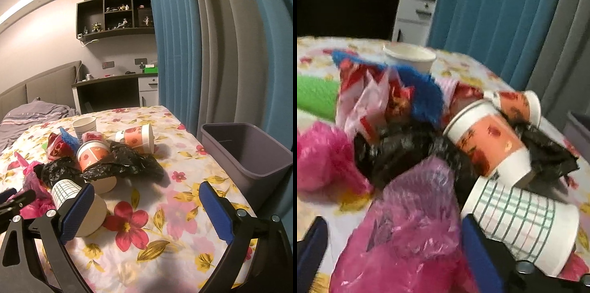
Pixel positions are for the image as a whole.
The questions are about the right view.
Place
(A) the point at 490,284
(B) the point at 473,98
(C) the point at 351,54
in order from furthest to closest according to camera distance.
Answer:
(C) the point at 351,54
(B) the point at 473,98
(A) the point at 490,284

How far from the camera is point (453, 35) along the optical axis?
112.3cm

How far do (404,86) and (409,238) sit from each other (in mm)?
159

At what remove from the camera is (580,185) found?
0.320 meters

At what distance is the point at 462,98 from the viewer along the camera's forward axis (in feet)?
0.816

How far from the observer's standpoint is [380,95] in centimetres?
20.0

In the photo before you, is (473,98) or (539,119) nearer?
(473,98)

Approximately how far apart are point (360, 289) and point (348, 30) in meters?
1.613

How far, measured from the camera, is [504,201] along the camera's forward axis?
0.156m

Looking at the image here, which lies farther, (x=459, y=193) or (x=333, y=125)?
(x=333, y=125)

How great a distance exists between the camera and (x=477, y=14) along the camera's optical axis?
0.945m

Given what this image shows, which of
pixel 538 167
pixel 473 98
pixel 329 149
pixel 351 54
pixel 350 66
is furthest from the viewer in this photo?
pixel 351 54

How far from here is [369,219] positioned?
11.5 centimetres

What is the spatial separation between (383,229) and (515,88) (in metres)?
0.714

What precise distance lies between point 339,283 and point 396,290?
2.5cm

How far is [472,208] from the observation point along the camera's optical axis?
156 millimetres

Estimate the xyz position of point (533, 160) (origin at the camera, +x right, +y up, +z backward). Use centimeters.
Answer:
(7.5, -1.0, -19.1)

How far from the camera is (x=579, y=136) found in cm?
40.3

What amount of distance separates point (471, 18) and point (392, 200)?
3.476ft

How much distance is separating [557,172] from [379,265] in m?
0.159

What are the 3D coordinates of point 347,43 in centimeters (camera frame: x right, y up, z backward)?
(-22.3, 25.7, -52.9)

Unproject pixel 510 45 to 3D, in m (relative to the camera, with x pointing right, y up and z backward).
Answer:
(0.245, 0.345, -0.773)

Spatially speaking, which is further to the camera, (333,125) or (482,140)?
(333,125)
